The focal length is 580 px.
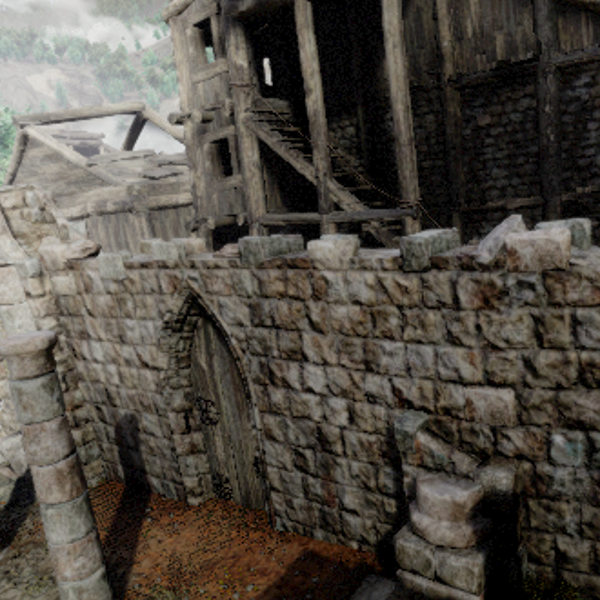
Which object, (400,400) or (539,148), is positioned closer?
(400,400)

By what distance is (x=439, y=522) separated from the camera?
5818 mm

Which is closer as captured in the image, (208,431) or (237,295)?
(237,295)

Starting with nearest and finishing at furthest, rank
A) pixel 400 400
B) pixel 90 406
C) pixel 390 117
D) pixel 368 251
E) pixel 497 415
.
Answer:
pixel 497 415 → pixel 400 400 → pixel 368 251 → pixel 90 406 → pixel 390 117

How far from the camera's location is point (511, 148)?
533 inches

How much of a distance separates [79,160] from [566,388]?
19.7 meters

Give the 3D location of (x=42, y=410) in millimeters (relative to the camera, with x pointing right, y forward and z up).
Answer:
(-2876, 7048, -1297)

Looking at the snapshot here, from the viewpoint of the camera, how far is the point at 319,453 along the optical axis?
25.6 ft

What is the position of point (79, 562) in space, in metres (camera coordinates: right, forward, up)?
(-2.65, 7.26, -3.23)

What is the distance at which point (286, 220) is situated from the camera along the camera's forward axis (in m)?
15.4

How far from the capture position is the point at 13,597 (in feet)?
28.6

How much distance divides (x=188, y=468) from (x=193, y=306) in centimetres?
285

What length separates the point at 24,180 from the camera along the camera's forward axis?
24283 millimetres

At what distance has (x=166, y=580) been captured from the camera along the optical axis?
26.5ft

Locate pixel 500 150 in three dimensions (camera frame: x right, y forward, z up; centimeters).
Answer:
(483, 1373, 353)

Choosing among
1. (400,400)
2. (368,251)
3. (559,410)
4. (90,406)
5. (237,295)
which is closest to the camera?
(559,410)

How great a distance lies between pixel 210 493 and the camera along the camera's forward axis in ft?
33.2

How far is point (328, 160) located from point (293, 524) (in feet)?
29.4

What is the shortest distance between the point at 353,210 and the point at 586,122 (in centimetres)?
550

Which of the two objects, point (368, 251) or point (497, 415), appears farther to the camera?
point (368, 251)

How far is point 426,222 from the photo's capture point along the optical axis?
1447 cm

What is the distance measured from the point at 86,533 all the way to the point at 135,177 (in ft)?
52.5

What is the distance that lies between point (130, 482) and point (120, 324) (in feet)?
10.8
